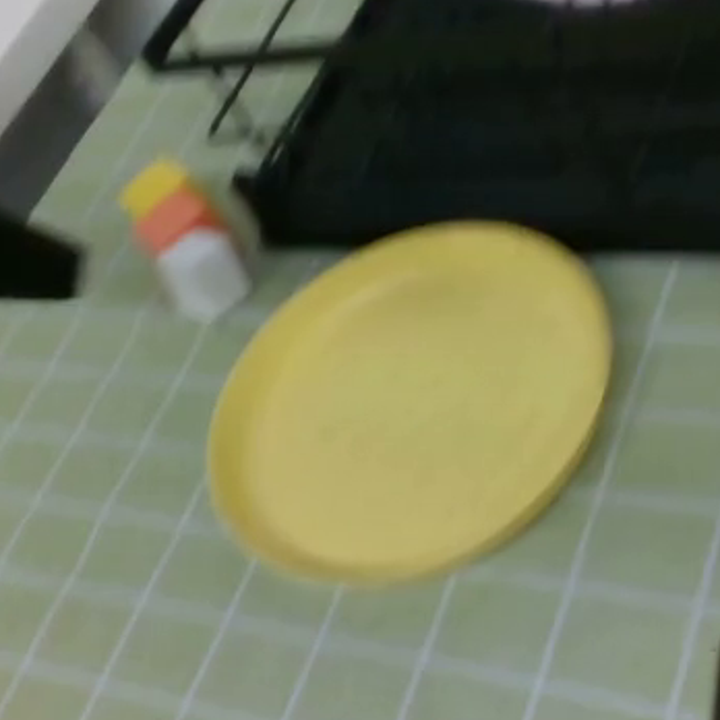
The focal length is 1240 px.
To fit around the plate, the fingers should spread 7 inches.
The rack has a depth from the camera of 20 inches.
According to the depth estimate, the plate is 21 inches from the camera.
